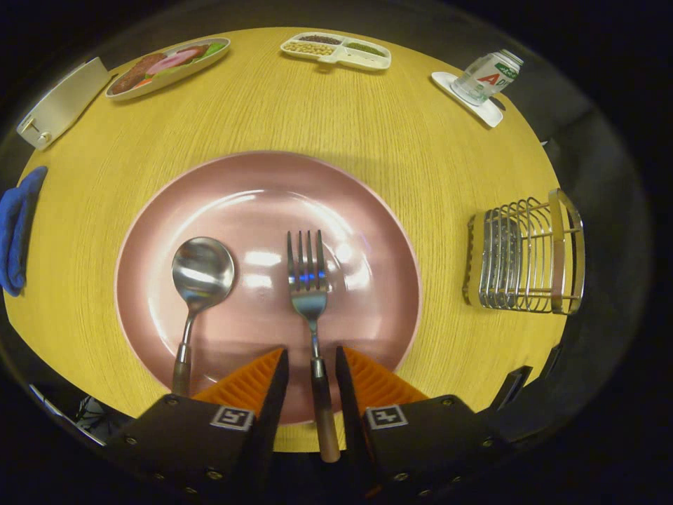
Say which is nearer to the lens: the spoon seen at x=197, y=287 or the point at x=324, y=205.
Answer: The spoon seen at x=197, y=287
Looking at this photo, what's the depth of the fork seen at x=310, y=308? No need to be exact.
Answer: Around 6 in
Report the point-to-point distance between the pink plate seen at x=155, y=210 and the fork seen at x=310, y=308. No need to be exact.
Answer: Around 5 in
